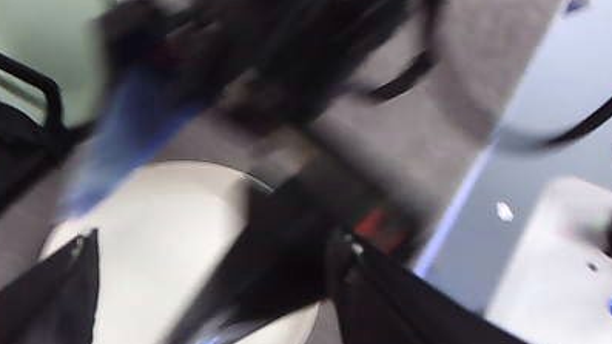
The off-center distance of the yellow plate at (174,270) from the gripper centerline is three centimetres to the left.
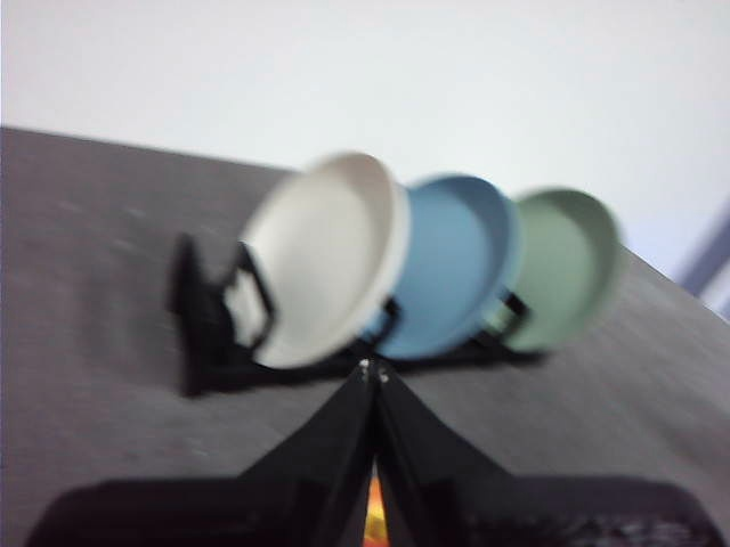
The off-center distance of the plate rack at (204,329) from the gripper centerline is twelve centimetres to the left.
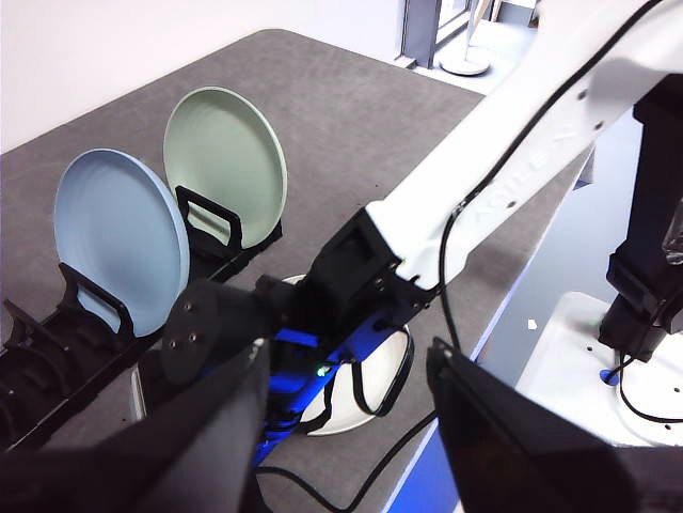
The off-center distance of the yellow plate at (338,418) from the gripper centerline is one centimetre to the left.
